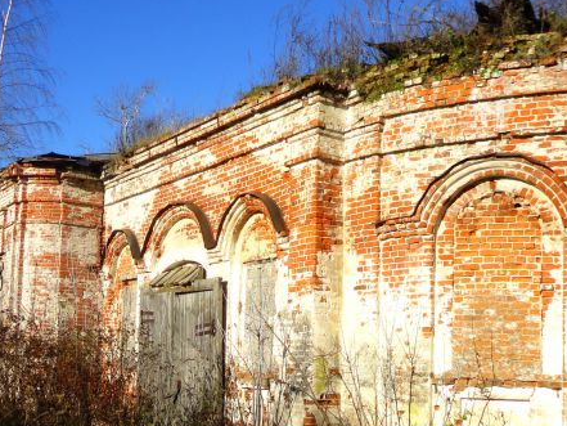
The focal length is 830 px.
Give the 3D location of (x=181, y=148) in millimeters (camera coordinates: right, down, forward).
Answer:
(-1362, -866, 11374)

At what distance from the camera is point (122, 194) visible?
43.0 ft

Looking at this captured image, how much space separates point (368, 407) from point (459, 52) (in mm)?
3681

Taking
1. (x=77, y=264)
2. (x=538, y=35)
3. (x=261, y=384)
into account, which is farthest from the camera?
(x=77, y=264)

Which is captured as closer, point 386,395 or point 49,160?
point 386,395

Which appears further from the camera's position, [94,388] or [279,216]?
[279,216]

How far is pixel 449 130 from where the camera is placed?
26.6 ft

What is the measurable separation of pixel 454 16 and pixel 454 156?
1.90 m

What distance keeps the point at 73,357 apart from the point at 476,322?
3.83m

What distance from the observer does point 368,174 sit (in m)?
8.67

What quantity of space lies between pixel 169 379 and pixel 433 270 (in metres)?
3.73

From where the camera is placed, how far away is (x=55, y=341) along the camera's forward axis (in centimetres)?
838

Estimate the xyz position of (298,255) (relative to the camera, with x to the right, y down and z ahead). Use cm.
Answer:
(17, 46, 890)

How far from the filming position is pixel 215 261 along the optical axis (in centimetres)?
1042

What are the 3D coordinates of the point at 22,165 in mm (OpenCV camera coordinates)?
(-4165, -756, 13710)

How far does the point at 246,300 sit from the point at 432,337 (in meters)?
2.79

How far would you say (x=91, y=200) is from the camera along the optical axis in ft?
45.0

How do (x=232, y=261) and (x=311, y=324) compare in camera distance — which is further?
(x=232, y=261)

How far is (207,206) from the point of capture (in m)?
10.8

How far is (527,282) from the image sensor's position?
7524 millimetres

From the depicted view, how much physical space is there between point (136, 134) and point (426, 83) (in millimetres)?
10555

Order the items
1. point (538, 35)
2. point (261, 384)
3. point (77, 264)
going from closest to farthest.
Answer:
point (538, 35), point (261, 384), point (77, 264)

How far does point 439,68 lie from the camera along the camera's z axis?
27.2ft
